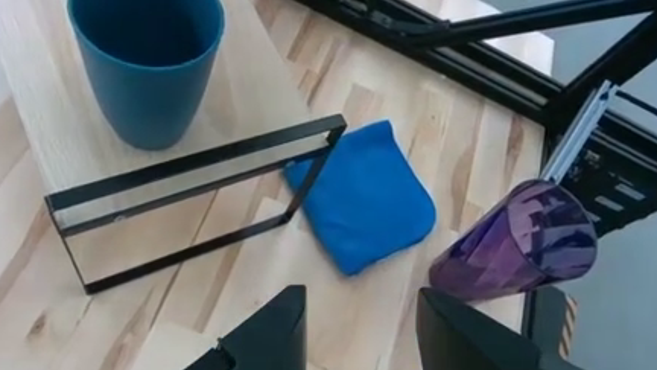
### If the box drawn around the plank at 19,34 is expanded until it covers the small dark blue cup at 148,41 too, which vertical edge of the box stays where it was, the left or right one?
left

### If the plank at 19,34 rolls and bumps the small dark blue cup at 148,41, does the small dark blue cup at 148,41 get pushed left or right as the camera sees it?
right

